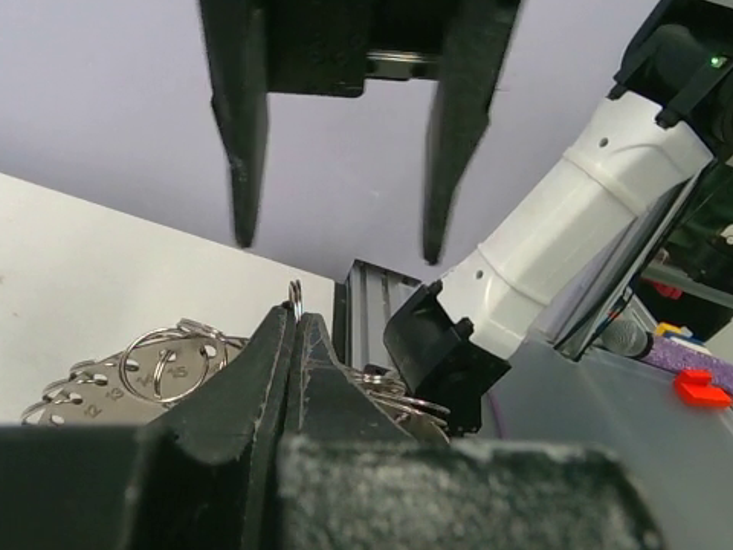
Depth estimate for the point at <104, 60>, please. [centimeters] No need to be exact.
64 centimeters
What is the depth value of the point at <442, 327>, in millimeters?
442 millimeters
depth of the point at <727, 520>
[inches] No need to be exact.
25 inches
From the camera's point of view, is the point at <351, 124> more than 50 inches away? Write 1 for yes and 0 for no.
0
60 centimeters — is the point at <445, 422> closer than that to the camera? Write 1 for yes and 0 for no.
1
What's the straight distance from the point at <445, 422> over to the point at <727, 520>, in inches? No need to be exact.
15 inches
